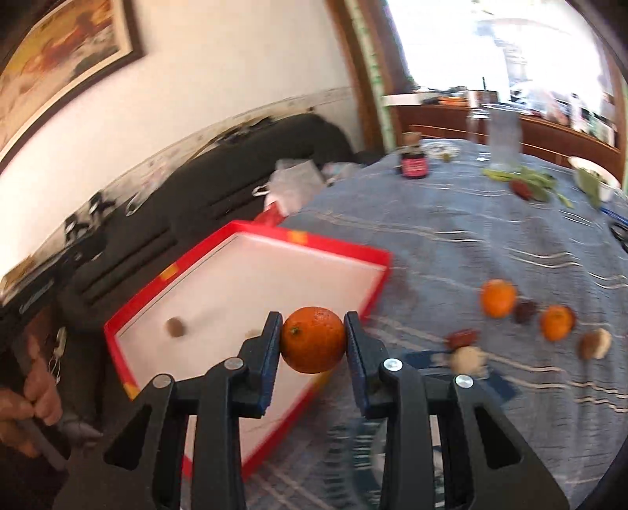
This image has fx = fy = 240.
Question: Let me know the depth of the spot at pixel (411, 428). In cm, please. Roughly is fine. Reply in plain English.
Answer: Measured from the camera, the spot at pixel (411, 428) is 5 cm away.

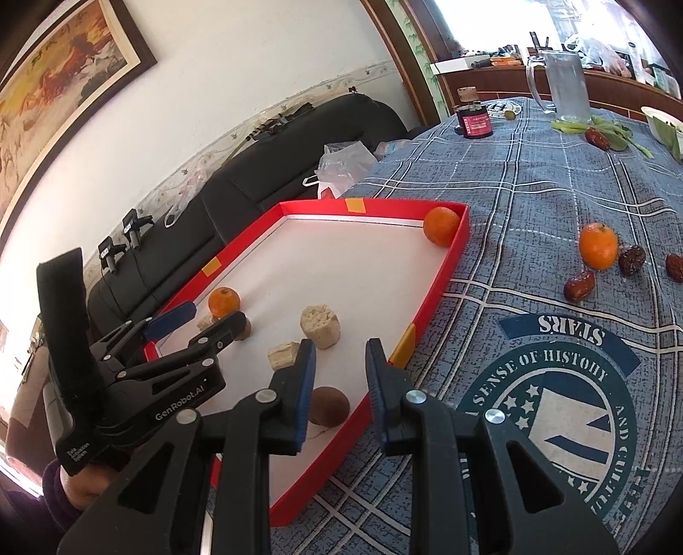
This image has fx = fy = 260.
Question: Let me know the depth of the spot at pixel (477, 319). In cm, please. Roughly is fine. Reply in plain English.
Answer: Measured from the camera, the spot at pixel (477, 319) is 15 cm away.

